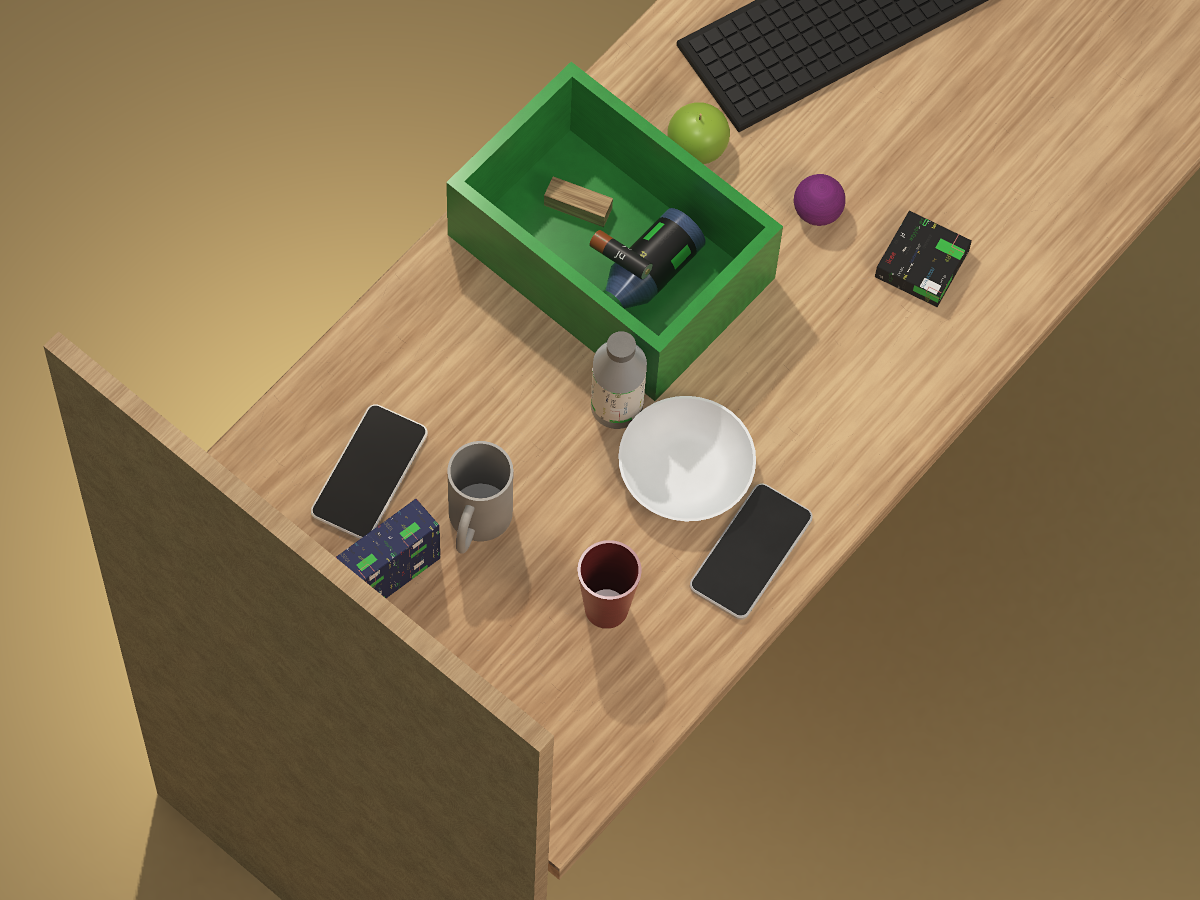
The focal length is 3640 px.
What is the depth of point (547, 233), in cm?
397.9
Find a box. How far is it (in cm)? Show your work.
Pixel: (923, 258)
Edges: (906, 292), (939, 225)
Apparent size = sqrt((939 - 906)^2 + (292 - 225)^2) = 75 px
Actual size: about 8.6 cm
Distance = focal length * actual size / apparent size = 3640 * 8.6 / 75 = 417.4 cm
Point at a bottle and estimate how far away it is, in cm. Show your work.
Pixel: (664, 254)
Edges: (614, 299), (693, 221)
Apparent size = sqrt((693 - 614)^2 + (299 - 221)^2) = 111 px
Actual size: about 12.2 cm
Distance = focal length * actual size / apparent size = 3640 * 12.2 / 111 = 400.1 cm
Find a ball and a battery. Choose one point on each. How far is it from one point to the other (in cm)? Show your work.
Ball: at (819, 199), depth: about 394.8 cm
Battery: at (621, 254), depth: about 388.8 cm
Gap across the image: about 22.4 cm
Depth gap = 394.8 - 388.8 = 6.0 cm
Total distance = sqrt(gap across the image^2 + depth gap^2) = sqrt(22.4^2 + 6.0^2) = 23.2 cm
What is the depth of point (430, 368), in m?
3.91
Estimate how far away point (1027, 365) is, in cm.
480.2
